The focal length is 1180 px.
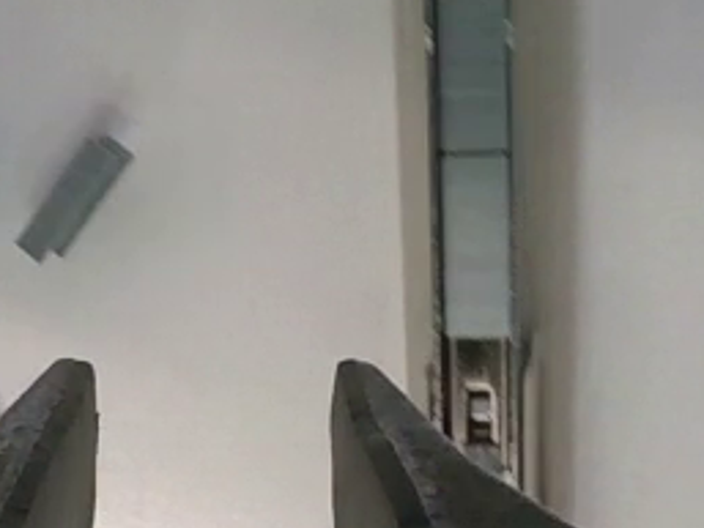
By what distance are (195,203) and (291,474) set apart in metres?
0.063

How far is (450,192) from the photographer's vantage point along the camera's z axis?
8.69 inches

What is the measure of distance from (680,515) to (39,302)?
0.479ft

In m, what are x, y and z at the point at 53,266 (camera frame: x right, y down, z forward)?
(-0.069, 0.001, 0.266)

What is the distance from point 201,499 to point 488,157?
104 millimetres

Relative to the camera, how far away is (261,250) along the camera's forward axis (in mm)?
257

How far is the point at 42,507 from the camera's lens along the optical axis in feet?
0.317

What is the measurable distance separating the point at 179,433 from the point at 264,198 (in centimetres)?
5.7

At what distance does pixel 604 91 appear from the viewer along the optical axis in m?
0.242

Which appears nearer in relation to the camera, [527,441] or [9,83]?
[527,441]

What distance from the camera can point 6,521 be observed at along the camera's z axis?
90mm

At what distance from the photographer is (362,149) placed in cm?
25.1

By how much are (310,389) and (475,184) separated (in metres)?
0.065

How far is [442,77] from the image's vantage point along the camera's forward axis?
0.717ft

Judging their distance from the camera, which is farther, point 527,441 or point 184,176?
point 184,176

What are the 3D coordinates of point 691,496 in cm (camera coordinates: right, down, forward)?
(6.7, 4.7, 24.6)

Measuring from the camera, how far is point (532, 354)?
0.787 ft

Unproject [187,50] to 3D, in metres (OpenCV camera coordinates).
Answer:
(-0.037, -0.047, 0.256)

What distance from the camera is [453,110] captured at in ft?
0.718

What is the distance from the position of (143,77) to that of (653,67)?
0.107 meters
